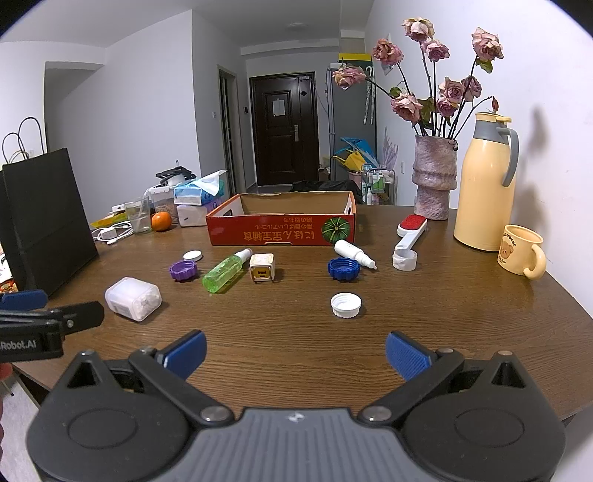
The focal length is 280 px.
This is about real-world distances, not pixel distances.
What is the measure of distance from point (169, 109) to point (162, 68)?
1.862 ft

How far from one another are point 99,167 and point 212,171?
1616 mm

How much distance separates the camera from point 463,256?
0.516 m

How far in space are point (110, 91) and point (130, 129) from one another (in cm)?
68.3

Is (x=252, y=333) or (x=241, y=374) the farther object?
(x=252, y=333)

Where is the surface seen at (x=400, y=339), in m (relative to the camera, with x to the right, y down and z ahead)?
(0.048, 0.033, 0.119)

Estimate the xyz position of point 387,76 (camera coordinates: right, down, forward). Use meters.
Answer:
(0.827, -1.755, 1.996)

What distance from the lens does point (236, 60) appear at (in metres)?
3.595

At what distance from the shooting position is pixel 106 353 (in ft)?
1.024

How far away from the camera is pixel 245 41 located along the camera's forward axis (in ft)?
11.180

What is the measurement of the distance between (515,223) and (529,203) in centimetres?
8.6

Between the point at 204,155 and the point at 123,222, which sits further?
the point at 204,155

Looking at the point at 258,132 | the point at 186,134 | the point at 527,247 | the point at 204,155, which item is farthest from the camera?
the point at 258,132

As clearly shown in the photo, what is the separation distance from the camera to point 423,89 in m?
1.259

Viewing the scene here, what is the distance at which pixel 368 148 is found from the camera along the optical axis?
103.55 inches

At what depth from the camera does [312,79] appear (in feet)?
13.258

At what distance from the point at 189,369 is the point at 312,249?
0.482m

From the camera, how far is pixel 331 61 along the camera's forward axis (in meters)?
3.827

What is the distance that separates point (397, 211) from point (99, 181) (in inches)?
147.38

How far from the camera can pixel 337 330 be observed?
352 mm

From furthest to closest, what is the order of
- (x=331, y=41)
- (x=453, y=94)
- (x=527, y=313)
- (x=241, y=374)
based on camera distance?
(x=331, y=41) → (x=453, y=94) → (x=527, y=313) → (x=241, y=374)

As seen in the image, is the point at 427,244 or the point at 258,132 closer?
the point at 427,244

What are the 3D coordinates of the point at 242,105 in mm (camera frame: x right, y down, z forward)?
(-937, -2759, 4062)
